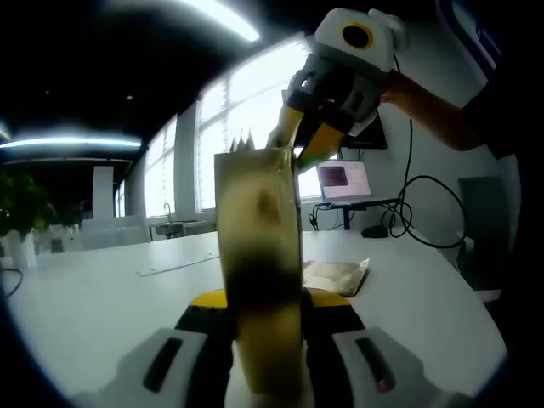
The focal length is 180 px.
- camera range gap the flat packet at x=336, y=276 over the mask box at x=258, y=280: 191 mm
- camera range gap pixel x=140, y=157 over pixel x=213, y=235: 3028 mm
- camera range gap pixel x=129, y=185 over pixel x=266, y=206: 4453 mm
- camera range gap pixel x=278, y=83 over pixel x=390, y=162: 532 mm
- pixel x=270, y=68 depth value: 1648 mm
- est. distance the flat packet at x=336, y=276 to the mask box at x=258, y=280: 233 mm
